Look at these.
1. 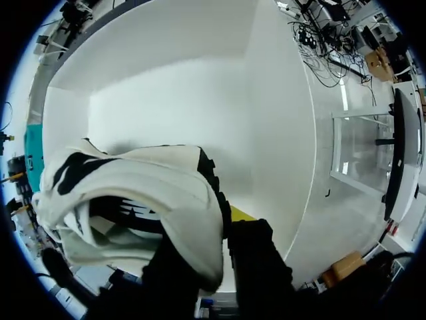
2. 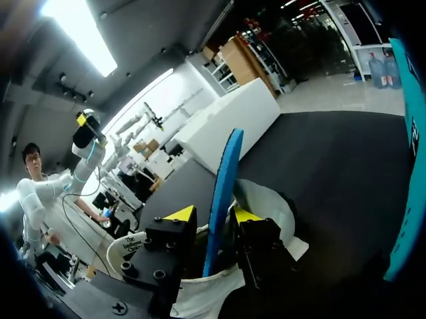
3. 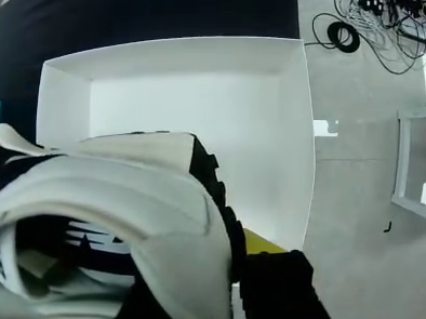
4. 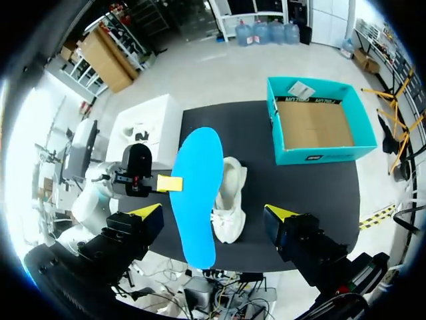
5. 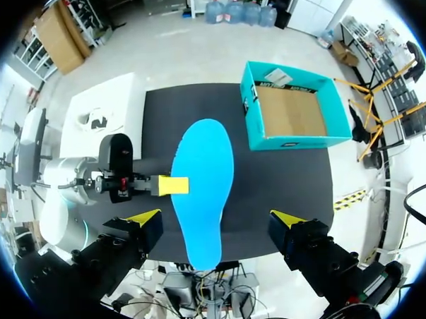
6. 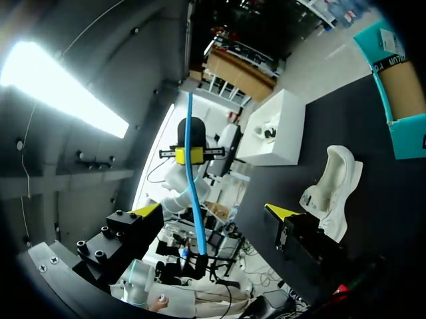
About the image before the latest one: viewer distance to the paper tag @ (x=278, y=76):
48.3cm
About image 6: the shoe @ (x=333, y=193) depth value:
27.2cm
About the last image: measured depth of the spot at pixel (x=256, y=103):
387.2cm
